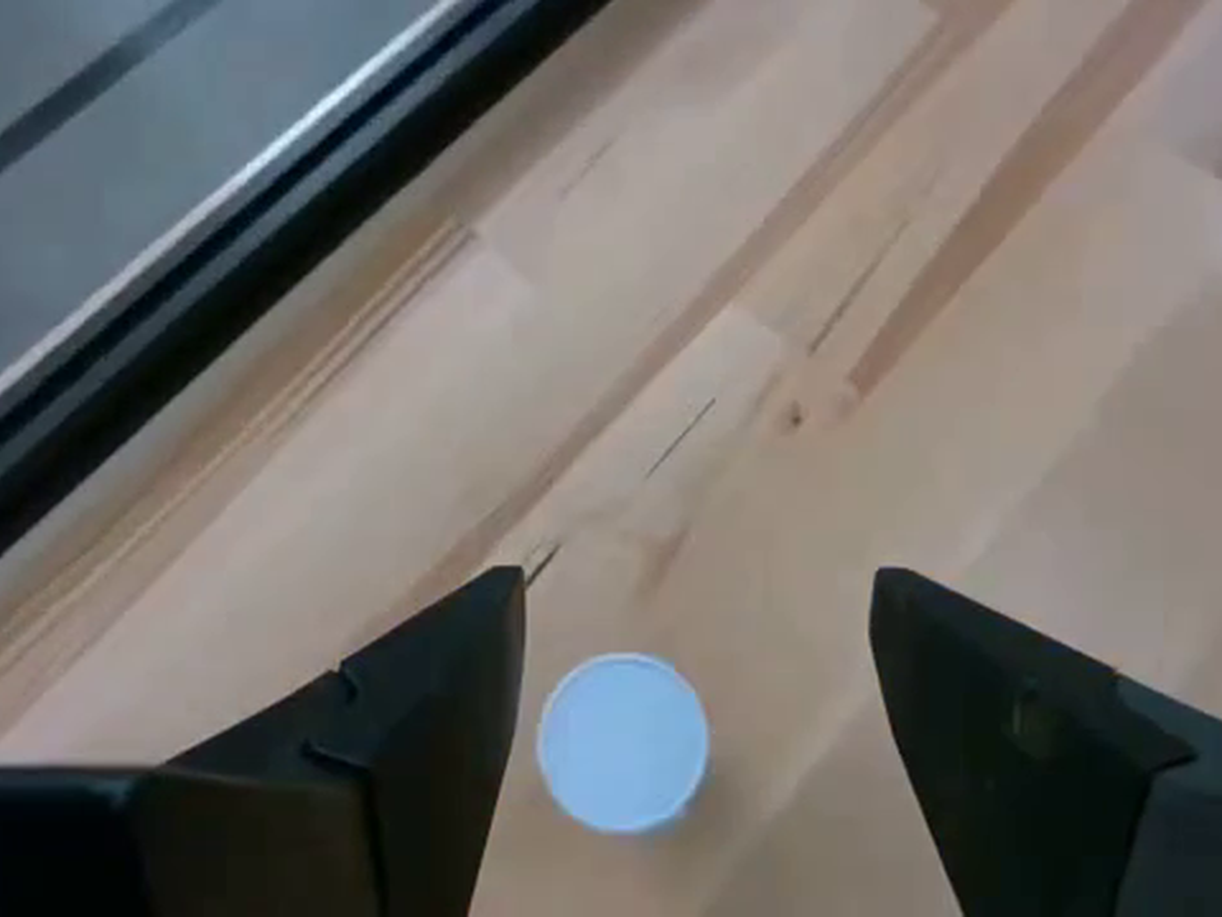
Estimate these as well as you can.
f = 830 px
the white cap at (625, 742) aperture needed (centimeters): 3
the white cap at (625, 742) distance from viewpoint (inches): 5
